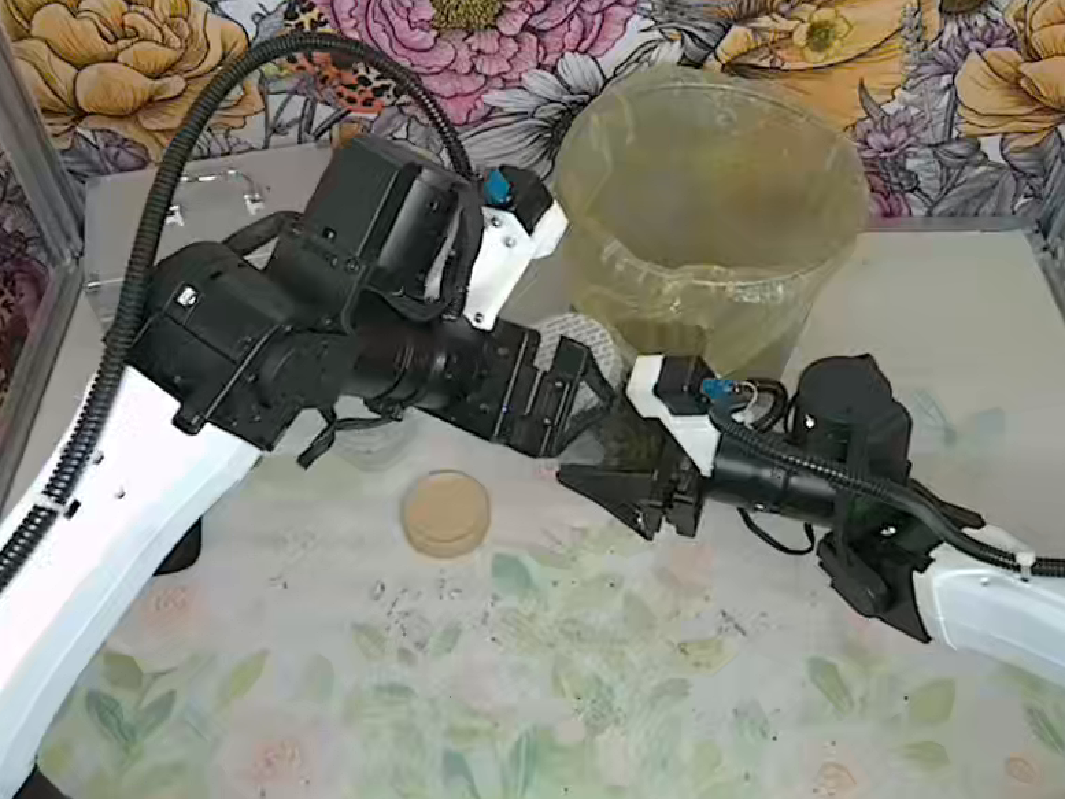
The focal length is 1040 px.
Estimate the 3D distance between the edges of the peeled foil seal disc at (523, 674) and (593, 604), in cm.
8.6
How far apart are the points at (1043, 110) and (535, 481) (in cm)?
70.1
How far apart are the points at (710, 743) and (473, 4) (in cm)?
72.5
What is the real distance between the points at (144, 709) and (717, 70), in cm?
82.4
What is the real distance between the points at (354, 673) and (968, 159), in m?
0.88
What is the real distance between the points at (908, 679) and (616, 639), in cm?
25.2
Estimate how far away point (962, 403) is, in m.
1.08
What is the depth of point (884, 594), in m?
0.64
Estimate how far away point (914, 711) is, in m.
0.88
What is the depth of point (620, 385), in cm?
67.6
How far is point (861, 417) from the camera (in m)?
0.63
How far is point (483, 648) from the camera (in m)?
0.91
